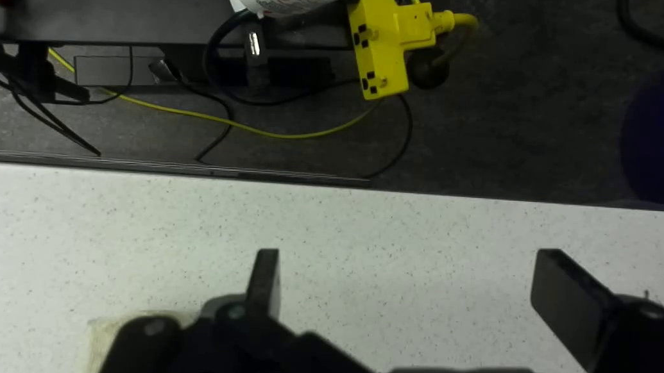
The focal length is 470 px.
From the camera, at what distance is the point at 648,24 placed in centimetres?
140.4

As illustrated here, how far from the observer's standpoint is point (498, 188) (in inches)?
54.01

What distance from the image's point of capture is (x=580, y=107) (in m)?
1.392

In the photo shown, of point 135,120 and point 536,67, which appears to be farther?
point 536,67

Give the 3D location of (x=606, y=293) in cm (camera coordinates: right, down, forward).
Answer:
(7.4, 2.9, 12.9)

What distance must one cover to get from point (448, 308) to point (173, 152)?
104.2 centimetres

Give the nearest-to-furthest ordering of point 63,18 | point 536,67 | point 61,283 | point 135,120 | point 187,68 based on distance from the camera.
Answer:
1. point 61,283
2. point 63,18
3. point 187,68
4. point 135,120
5. point 536,67

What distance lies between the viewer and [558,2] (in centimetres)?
136.9

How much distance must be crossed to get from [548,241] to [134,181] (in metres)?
0.350

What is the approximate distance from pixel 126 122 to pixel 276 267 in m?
1.250

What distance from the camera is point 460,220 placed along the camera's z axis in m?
0.403

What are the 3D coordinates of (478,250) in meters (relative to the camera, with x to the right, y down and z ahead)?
(0.124, 0.055, 0.405)

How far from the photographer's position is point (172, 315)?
36.8cm

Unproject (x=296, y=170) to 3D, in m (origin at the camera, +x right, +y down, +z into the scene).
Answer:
(-0.099, -0.043, 1.309)

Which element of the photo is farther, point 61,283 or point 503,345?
point 503,345

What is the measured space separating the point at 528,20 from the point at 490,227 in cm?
115.6

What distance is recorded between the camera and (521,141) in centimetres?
137.3

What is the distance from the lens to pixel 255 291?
0.125m

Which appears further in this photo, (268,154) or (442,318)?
(268,154)

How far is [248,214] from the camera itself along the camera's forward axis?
0.377 m

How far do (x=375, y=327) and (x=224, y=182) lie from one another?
0.174m

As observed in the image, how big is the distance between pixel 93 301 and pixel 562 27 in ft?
4.661

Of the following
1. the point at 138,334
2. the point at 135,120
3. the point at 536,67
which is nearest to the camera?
the point at 138,334
